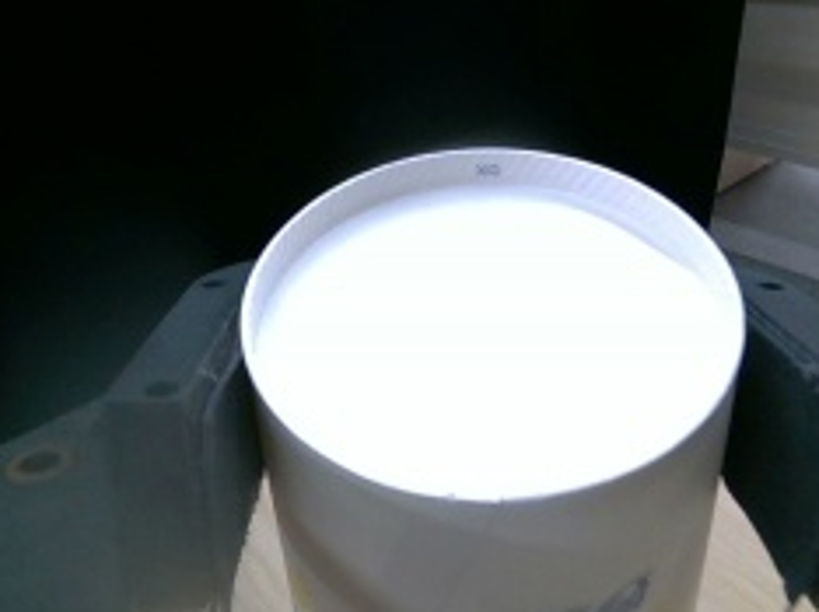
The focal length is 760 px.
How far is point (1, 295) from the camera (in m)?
0.672
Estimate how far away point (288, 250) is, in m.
0.091
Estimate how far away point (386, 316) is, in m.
0.085
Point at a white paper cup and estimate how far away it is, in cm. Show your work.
Location: (495, 323)
Edge pixels: (260, 417), (726, 417)
Apparent size = 726 - 260 = 466 px
Physical size ≈ 4.7 cm
Depth = focal length · physical size / apparent size = 760 · 4.7 / 466 = 7.7 cm
